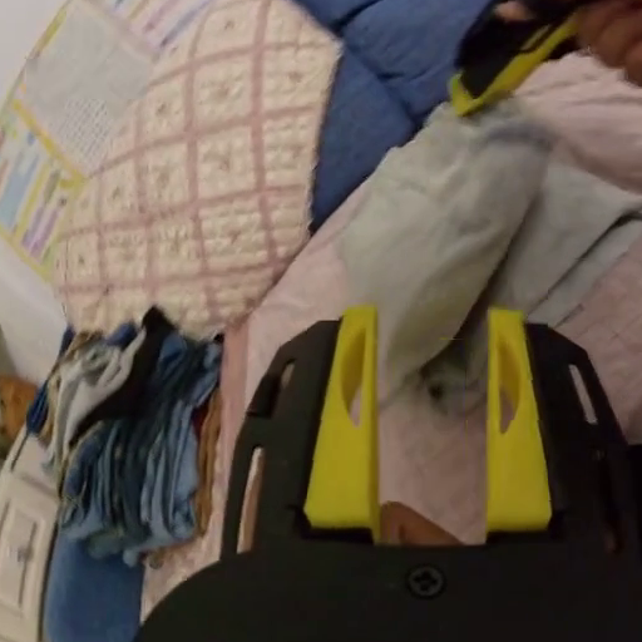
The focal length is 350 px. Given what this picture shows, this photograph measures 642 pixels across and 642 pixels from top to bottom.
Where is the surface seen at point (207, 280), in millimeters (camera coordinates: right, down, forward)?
(-387, -132, 1193)

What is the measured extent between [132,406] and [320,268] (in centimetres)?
63.9

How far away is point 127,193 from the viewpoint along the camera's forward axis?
117.4 cm

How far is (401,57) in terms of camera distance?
899mm

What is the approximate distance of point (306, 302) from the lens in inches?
35.98

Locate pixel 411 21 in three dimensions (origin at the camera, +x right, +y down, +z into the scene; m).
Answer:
(0.206, -0.924, 0.835)

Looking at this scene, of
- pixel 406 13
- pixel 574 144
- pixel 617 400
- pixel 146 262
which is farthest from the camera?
pixel 146 262

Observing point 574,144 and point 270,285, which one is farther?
point 270,285

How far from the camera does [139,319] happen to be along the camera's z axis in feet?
4.24

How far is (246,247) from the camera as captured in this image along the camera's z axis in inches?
44.69

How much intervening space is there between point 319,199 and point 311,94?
325 millimetres

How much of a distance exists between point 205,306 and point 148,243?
0.32m

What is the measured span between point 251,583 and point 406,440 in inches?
15.39

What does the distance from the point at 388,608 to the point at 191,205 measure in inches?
48.41

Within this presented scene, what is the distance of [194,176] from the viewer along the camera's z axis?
1085 millimetres

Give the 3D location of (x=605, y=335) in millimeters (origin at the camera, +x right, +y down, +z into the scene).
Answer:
(270, 16, 264)

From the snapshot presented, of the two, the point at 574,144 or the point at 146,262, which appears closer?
the point at 574,144

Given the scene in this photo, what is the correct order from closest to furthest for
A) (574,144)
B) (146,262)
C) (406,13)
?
(574,144) < (406,13) < (146,262)

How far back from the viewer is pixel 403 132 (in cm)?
102.2

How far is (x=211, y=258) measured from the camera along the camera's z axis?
1.16 metres

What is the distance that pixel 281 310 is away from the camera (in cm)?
102.9

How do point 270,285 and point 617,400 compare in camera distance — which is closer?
point 617,400

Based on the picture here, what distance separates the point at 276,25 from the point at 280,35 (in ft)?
0.15
